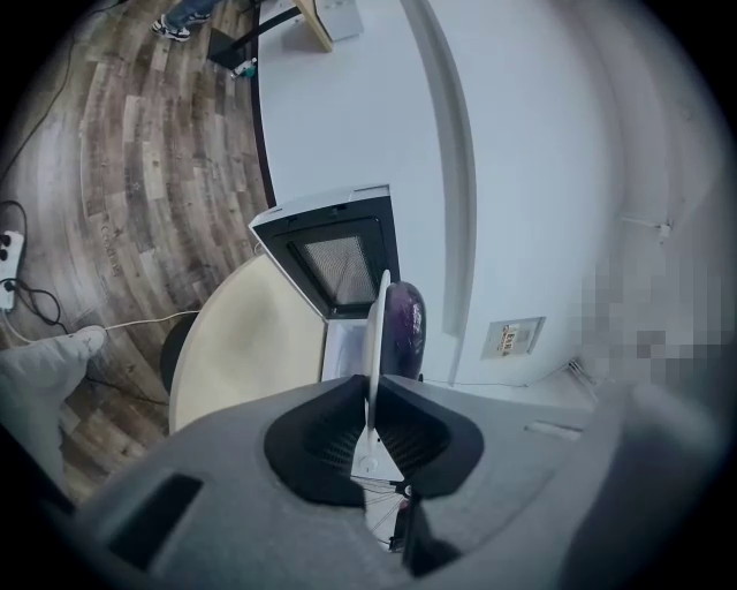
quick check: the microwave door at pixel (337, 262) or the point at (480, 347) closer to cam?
the microwave door at pixel (337, 262)
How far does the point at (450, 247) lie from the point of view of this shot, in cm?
~113.9 cm
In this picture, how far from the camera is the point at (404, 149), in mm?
~898 mm
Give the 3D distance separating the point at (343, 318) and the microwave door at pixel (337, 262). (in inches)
~8.9 in
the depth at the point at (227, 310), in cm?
~22.1 cm
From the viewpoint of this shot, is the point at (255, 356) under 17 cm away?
no
